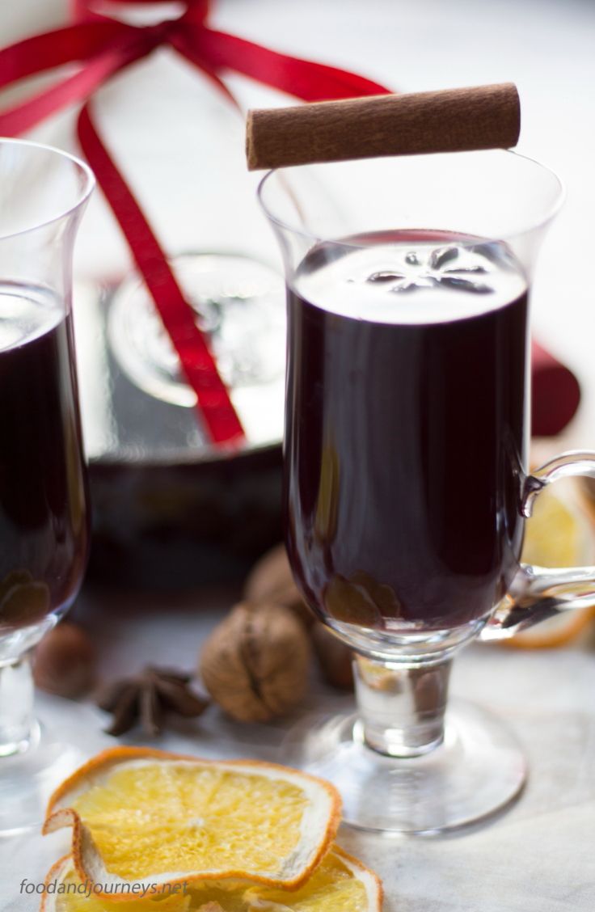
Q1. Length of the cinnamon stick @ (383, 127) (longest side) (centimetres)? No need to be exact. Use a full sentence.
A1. Tip to tip, the cinnamon stick @ (383, 127) measures about 6 cm.

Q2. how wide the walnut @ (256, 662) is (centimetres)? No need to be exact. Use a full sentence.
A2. The span of the walnut @ (256, 662) from edge to edge is 3 cm.

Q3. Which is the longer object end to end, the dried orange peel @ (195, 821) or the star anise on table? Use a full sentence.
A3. When sizing up the dried orange peel @ (195, 821) and the star anise on table, the larger one is the dried orange peel.

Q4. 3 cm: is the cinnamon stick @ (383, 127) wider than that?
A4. no

